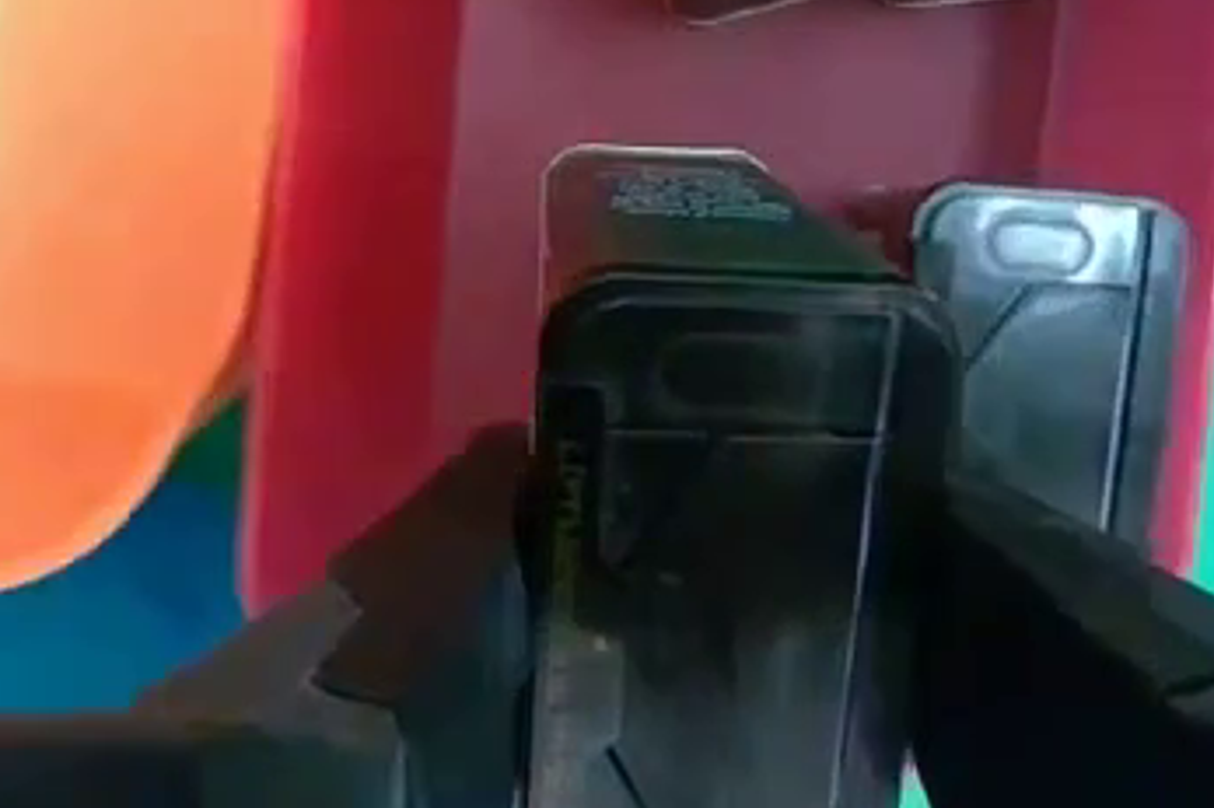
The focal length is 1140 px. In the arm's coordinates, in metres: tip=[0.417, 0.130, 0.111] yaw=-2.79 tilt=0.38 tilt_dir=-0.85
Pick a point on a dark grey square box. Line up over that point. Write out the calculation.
Dark grey square box: pixel (722, 449)
Going straight down, the gripper lands at: (701, 473)
Offset right in the picture ≈ 0.003 m
Offset up in the picture ≈ 0.005 m
Picture right, in the arm's axes = (cos(yaw), sin(yaw)) = (cos(-2.79), sin(-2.79)) = (-0.939, -0.344)
Picture up, in the arm's axes = (-sin(yaw), cos(yaw)) = (0.344, -0.939)
Move = offset right × picture right + offset up × picture up = 0.003 × (-0.939, -0.344) + 0.005 × (0.344, -0.939) = (-0.001, -0.006) m
New position = tip + move = (0.417, 0.130) + (-0.001, -0.006) = (0.416, 0.124) m
Length of the move = √((-0.001)² + (-0.006)²) = 0.006 m
Lined up before the move (within 0.02 m)? 0.006 < 0.02, so yes
